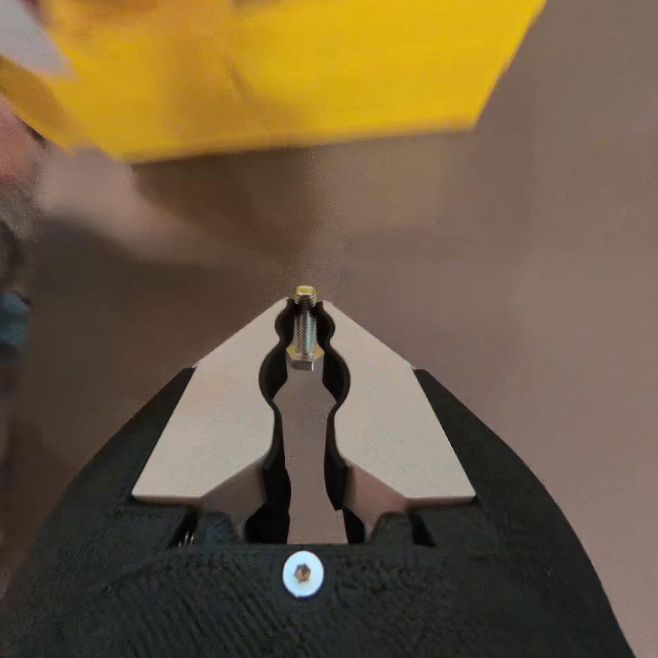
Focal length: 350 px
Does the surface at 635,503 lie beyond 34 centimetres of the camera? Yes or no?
no

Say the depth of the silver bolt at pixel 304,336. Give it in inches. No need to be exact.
about 6 inches

